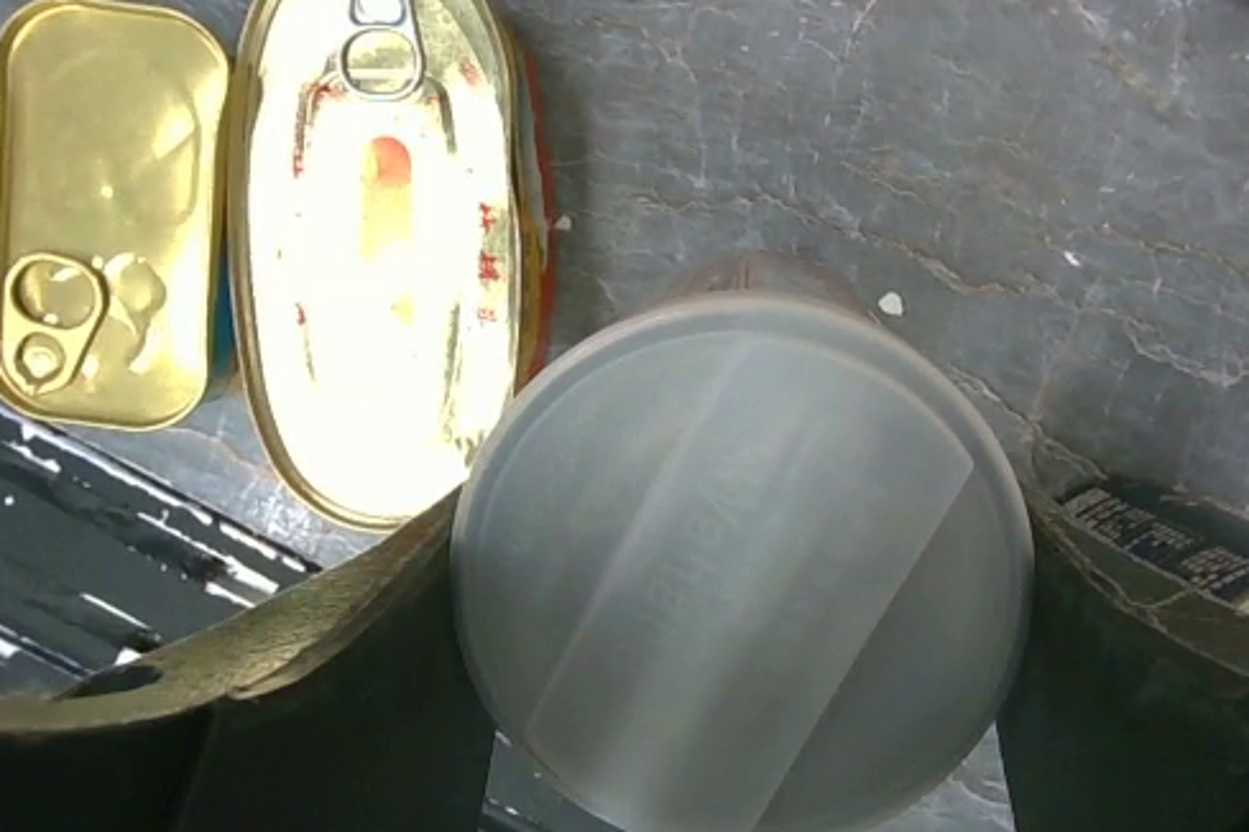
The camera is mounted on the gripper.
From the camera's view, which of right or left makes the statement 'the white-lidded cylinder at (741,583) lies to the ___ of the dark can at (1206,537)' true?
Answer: Left.
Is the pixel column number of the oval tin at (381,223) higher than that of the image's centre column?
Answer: No.
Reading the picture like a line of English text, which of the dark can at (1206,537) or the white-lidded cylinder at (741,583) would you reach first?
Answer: The white-lidded cylinder.
